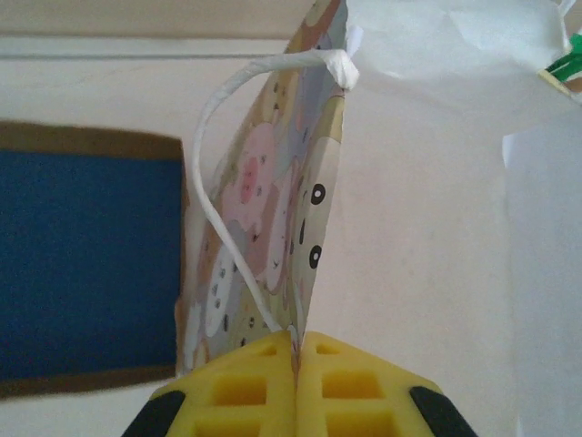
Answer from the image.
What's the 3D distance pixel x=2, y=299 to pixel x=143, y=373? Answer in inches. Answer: 5.3 inches
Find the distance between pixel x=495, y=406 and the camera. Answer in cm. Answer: 41.8 centimetres
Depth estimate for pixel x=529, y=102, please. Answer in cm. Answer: 54.5 centimetres
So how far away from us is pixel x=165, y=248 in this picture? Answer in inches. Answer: 13.7 inches
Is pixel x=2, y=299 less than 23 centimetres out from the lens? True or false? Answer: false
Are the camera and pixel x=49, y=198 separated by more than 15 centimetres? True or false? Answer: true
